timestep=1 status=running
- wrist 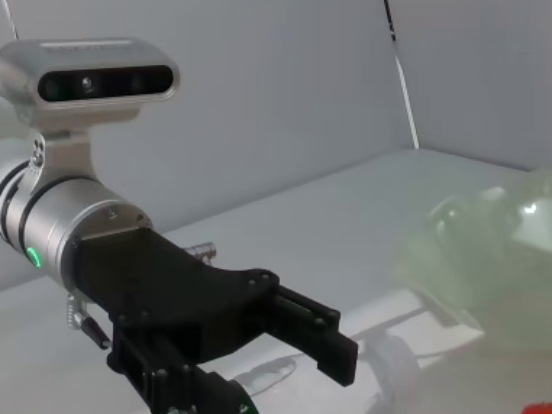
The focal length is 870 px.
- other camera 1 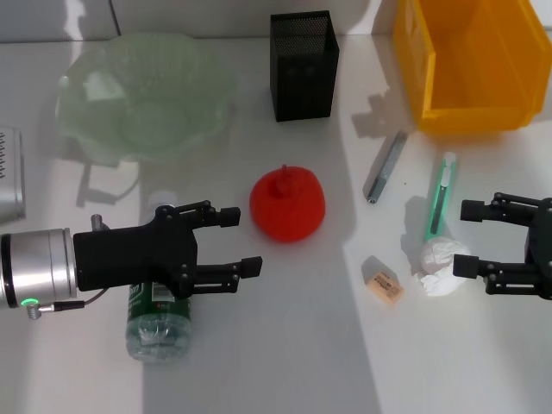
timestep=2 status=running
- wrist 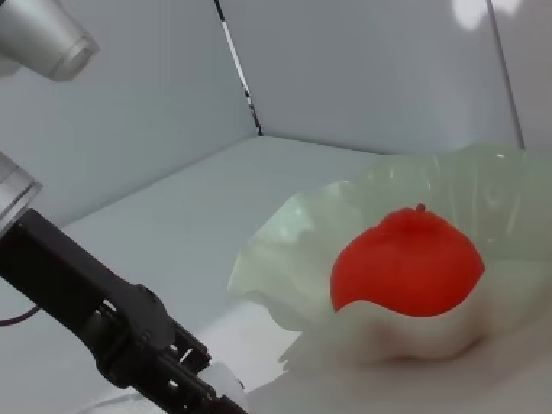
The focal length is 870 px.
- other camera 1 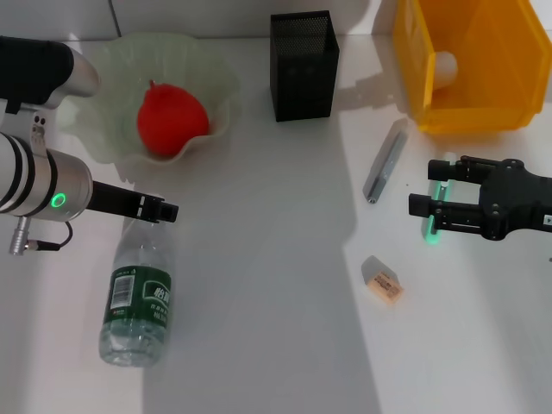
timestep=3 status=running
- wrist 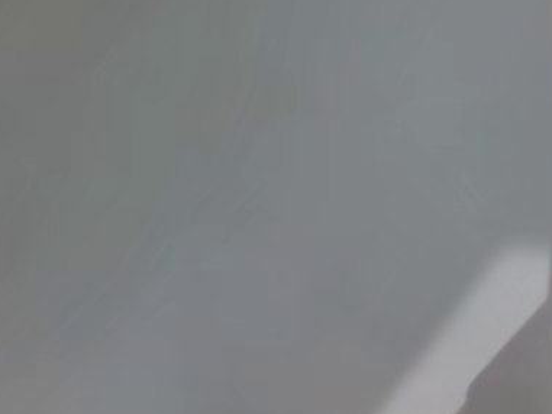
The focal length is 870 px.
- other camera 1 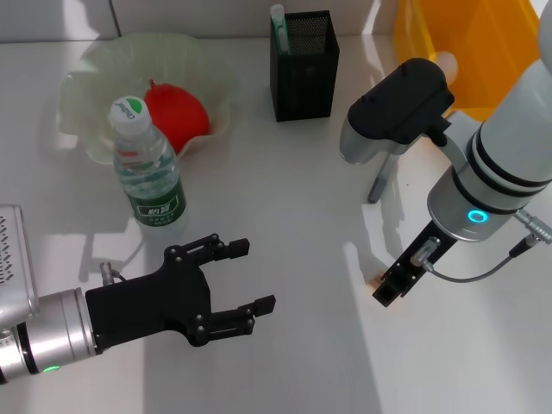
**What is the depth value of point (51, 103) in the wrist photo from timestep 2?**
0.887 m

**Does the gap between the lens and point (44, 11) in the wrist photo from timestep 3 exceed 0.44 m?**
No

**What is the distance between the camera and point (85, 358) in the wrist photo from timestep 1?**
0.686 m

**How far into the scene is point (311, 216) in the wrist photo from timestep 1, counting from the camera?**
0.886 m

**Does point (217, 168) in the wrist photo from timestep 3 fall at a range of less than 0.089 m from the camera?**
No

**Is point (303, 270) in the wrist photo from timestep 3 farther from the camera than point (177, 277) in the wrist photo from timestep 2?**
No

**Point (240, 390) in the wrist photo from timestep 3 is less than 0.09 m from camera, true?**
No

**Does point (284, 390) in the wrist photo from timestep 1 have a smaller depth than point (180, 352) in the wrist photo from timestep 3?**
No

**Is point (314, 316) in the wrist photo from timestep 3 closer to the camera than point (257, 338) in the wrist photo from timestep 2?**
Yes

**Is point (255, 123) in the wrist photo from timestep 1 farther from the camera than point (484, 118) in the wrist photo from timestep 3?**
Yes

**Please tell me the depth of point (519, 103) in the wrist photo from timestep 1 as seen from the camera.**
0.829 m

